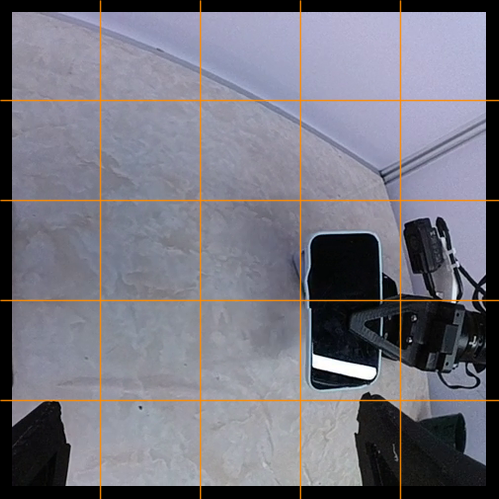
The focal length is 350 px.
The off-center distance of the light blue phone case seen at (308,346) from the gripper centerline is 3.7 in to the right.
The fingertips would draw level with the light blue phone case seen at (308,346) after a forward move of 6.7 in.
